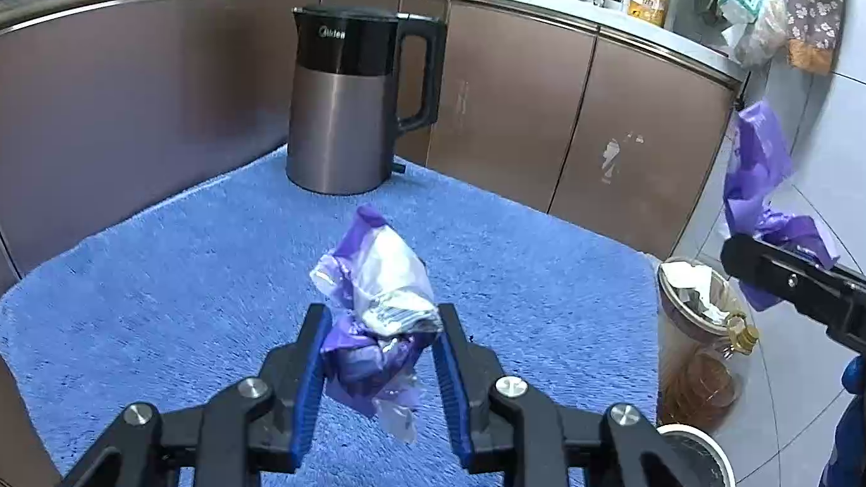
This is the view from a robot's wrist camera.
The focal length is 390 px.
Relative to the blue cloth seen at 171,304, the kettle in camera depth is farther.
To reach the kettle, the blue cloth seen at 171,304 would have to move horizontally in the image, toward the right.
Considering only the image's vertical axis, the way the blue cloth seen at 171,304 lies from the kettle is down.
